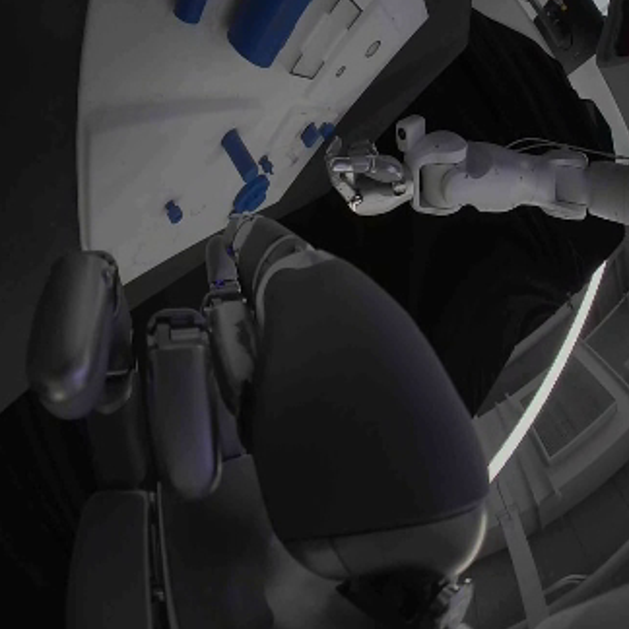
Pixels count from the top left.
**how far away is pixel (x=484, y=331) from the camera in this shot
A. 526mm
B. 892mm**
B

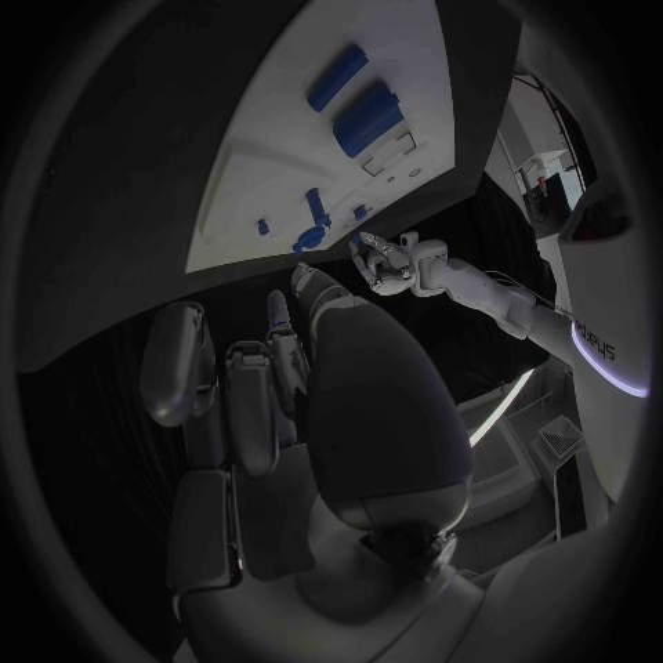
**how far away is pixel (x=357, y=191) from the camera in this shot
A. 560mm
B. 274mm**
B

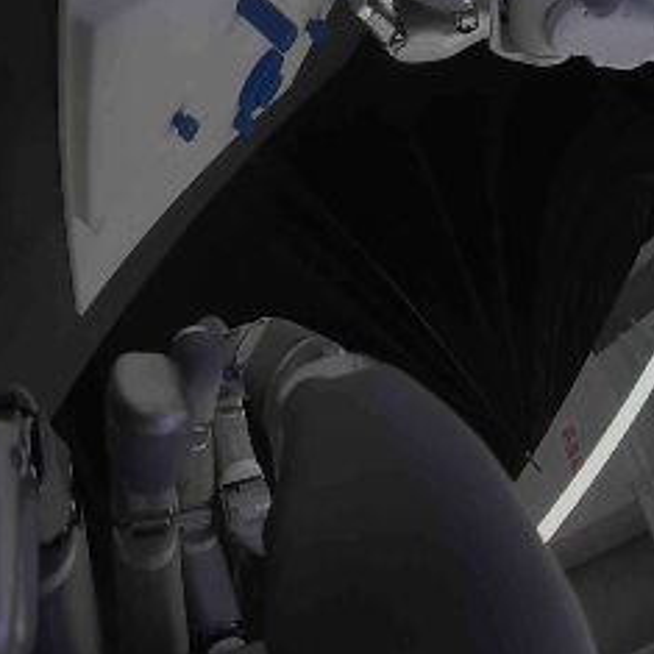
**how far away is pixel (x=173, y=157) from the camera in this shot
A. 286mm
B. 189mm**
A

